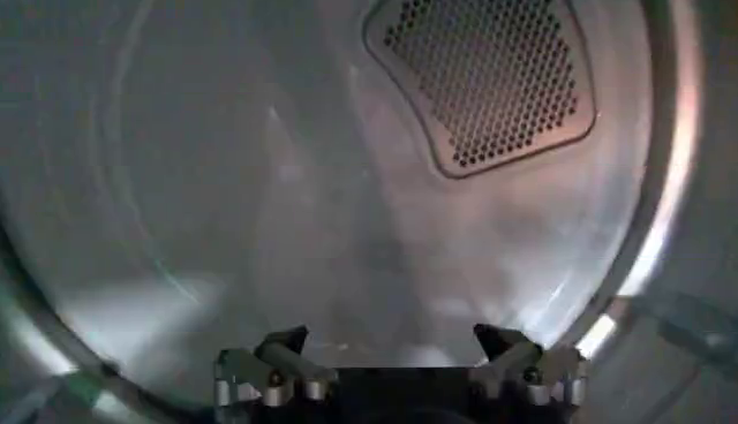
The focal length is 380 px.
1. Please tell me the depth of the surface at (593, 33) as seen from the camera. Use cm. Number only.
33.7
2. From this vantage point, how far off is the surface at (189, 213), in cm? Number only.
37.4
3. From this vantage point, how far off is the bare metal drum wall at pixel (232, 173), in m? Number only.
0.367
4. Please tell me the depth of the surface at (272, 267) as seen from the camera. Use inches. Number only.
15.2
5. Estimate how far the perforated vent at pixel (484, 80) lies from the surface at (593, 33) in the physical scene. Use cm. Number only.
10.3
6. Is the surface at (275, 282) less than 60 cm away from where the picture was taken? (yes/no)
yes
